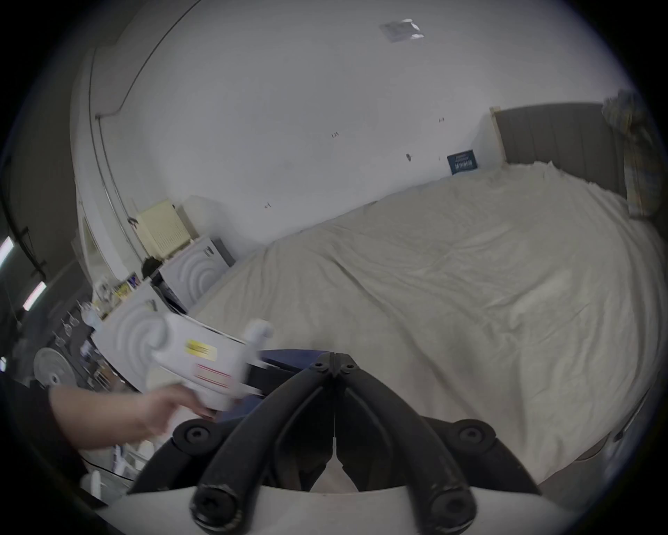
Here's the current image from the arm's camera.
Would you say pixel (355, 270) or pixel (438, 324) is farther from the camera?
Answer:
Pixel (355, 270).
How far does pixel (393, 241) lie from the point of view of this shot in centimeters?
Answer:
55.5 centimetres.
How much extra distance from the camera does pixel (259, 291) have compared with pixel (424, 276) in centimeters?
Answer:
32.3 centimetres.
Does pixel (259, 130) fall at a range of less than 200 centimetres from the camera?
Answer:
Yes.
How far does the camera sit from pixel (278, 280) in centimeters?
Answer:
70.5 centimetres.
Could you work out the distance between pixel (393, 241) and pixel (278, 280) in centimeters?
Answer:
42.5 centimetres.
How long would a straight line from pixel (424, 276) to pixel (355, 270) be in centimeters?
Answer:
18.8 centimetres.
